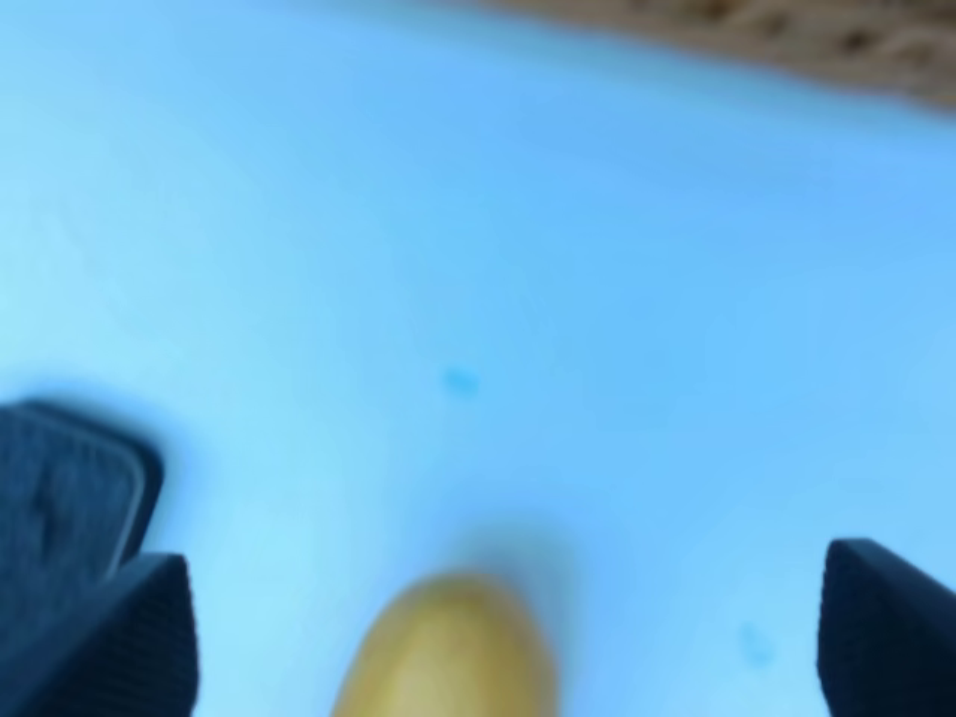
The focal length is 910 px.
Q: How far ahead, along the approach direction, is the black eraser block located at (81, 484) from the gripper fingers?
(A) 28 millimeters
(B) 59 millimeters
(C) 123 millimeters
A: (C) 123 millimeters
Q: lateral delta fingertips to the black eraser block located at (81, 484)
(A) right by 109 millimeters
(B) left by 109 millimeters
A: (B) left by 109 millimeters
